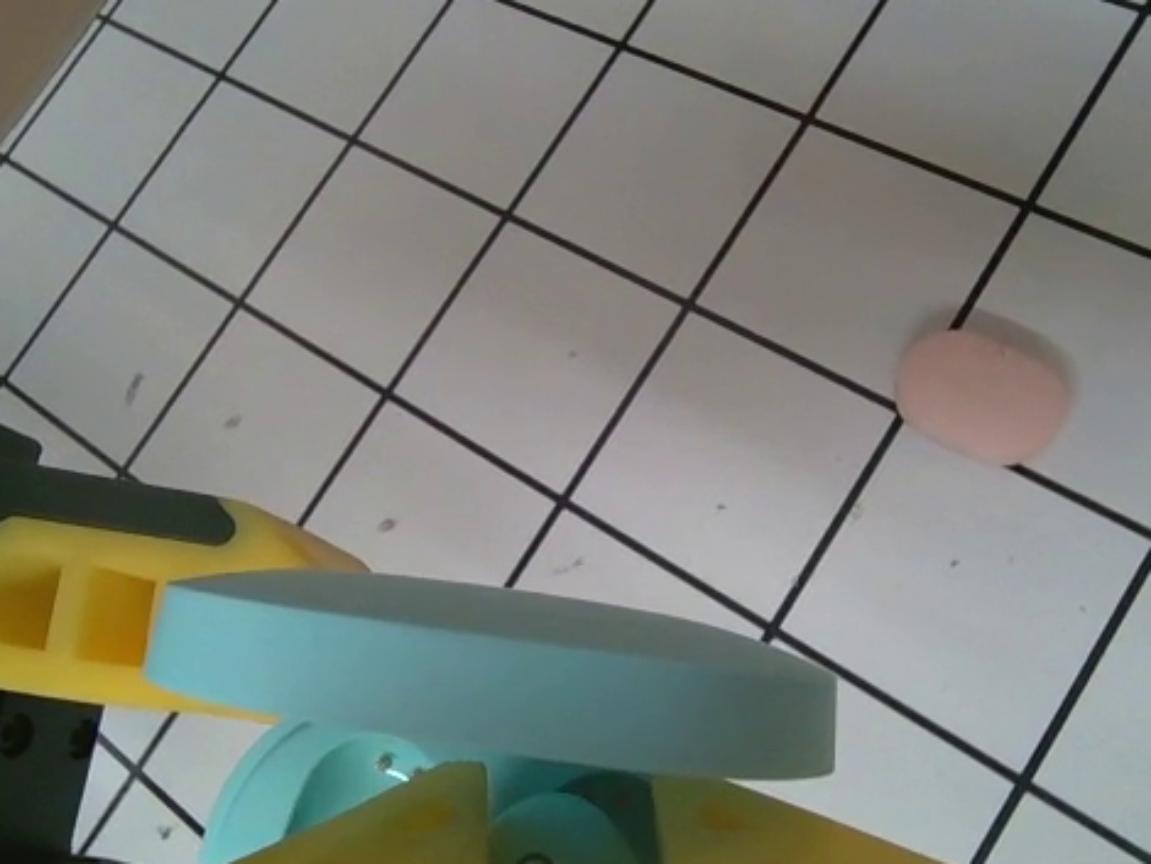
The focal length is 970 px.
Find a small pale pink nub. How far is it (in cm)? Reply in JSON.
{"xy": [980, 395], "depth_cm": 35.3}
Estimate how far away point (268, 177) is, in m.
0.495
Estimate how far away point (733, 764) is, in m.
0.069
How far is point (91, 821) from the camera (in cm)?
42.4
